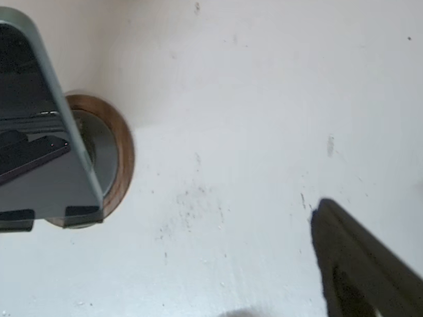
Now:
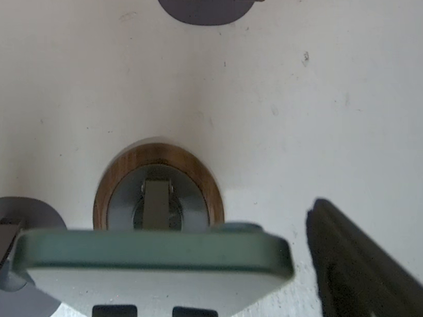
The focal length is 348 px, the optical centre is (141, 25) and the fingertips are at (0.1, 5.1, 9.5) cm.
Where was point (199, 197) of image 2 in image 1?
[109, 134]
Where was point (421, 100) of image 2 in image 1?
[299, 32]
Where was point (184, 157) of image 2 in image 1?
[96, 103]
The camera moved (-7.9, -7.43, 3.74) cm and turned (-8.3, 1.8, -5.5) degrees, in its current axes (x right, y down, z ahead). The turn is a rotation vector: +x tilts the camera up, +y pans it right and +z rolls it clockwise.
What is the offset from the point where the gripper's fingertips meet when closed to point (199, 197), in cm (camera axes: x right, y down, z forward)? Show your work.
In image 1: (109, 134)
Lens distortion: small
With the camera's turn undone = (109, 134) rotated by (8.3, -1.8, 5.5) degrees = (92, 77)
Shift in y = 77 − 197 = -120 px
Pixels from centre = 77 − 25 = 52 px
Depth = (focal length × move down − pixels from centre × move ahead) / shift = (348 × (-7.43) − 52 × 3.74) / (-120) = (-2585.64 − 194.48) / (-120) = -2780.12 / (-120) = 23.2 cm
Right of the camera ≈ 3.9 cm
Down from the camera ≈ 10.7 cm
Offset = (right, down, depth) − fingertips = (3.9, 10.7, 23.2) − (0.1, 5.1, 9.5) = (3.8, 5.6, 13.7) cm
If I closed now, would that point be between the fingertips? no
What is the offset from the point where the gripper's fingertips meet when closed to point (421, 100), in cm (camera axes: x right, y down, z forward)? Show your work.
In image 1: (299, 32)
Lens distortion: small
With the camera's turn undone = (299, 32) rotated by (8.3, -1.8, 5.5) degrees = (288, -4)
Shift in x = 288 − 421 = -133 px
Pixels from centre = 288 − 141 = 147 px
Depth = (focal length × move right − pixels from centre × move ahead) / shift = (348 × (-7.9) − 147 × 3.74) / (-133) = (-2749.2 − 549.78) / (-133) = -3298.98 / (-133) = 24.8 cm
Right of the camera ≈ 20.0 cm
Down from the camera ≈ 5.0 cm
Offset = (right, down, depth) − fingertips = (20.0, 5.0, 24.8) − (0.1, 5.1, 9.5) = (19.9, -0.1, 15.3) cm
If I closed now, would that point be between the fingertips? no
